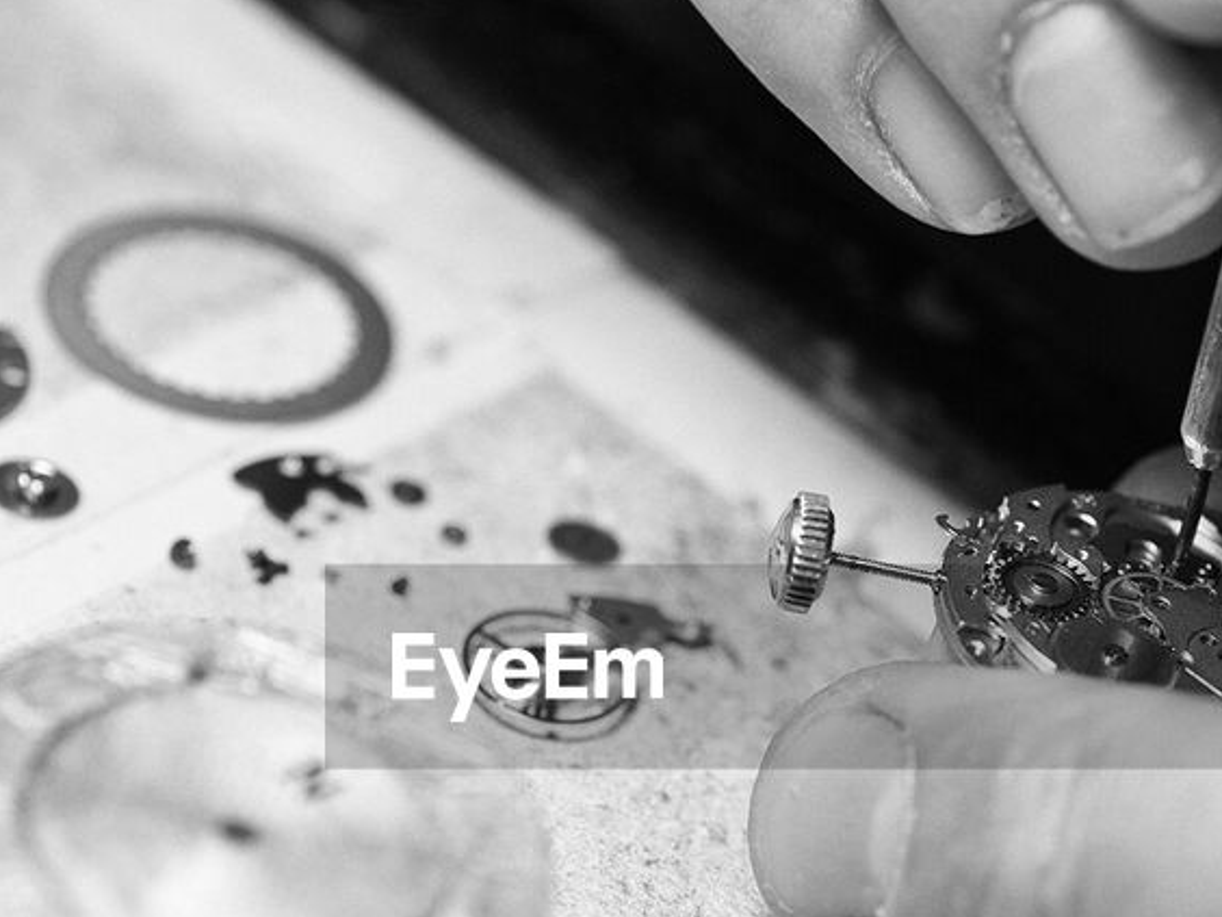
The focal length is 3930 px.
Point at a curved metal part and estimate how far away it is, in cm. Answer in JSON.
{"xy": [202, 404], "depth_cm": 26.6}
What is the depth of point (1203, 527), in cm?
26.1
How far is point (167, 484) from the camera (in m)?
0.260
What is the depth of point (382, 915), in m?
0.206
